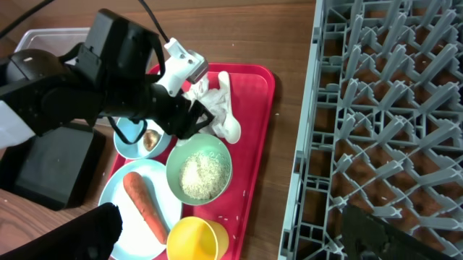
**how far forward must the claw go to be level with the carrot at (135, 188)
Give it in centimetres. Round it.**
27 centimetres

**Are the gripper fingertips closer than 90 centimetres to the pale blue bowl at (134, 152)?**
yes

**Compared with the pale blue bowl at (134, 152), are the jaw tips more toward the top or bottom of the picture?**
bottom

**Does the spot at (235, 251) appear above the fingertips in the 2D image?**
no

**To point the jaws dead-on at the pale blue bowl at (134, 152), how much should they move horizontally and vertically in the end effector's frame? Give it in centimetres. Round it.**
left 19 centimetres / down 16 centimetres

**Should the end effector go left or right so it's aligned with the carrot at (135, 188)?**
left

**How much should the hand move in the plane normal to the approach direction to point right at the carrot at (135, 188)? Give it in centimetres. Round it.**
left 17 centimetres / down 20 centimetres

